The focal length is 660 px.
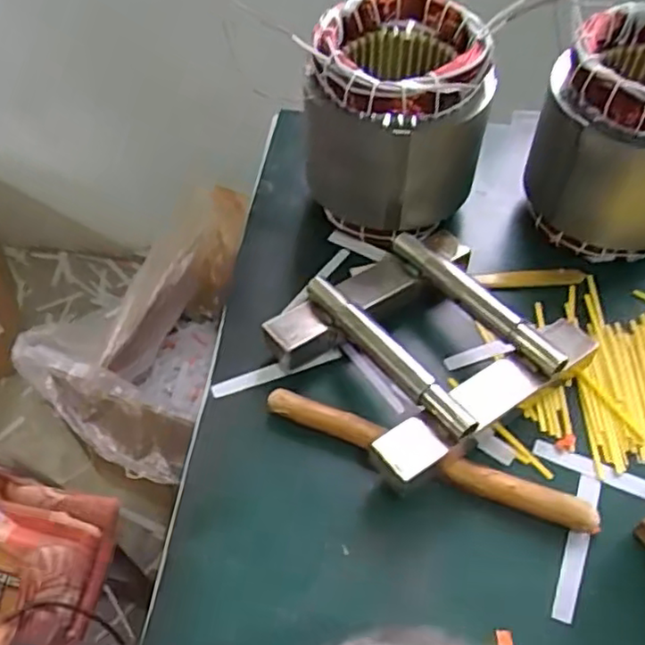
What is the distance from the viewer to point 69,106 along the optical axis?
53.00 inches

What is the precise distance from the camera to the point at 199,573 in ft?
1.473

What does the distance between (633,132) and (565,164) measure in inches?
2.62

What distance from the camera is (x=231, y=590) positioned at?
1.437ft

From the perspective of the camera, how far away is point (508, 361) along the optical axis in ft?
1.627

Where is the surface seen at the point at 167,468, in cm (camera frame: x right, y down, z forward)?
(-20.6, 19.4, 85.6)

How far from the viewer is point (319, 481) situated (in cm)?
47.9

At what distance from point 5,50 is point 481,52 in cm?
115.3

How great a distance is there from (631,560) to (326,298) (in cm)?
29.1

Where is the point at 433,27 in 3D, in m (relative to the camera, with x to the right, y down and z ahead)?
(0.096, -0.254, 0.595)

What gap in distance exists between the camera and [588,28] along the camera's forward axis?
544 mm

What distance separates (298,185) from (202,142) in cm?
66.6

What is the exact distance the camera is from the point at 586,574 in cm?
43.2

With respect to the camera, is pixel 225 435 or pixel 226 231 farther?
pixel 226 231

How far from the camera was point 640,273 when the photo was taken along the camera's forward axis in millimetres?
614

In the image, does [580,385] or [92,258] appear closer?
[580,385]

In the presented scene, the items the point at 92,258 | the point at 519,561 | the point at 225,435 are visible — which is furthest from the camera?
the point at 92,258

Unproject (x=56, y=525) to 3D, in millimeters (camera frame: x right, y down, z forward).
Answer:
(-284, 217, 684)

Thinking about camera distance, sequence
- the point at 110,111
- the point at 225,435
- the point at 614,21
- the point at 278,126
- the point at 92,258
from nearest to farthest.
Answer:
the point at 225,435 → the point at 614,21 → the point at 278,126 → the point at 110,111 → the point at 92,258

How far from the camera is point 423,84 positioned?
0.507 metres

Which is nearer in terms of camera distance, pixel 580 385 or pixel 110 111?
pixel 580 385

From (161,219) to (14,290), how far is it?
1.250 ft

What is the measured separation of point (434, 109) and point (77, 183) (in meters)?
1.098
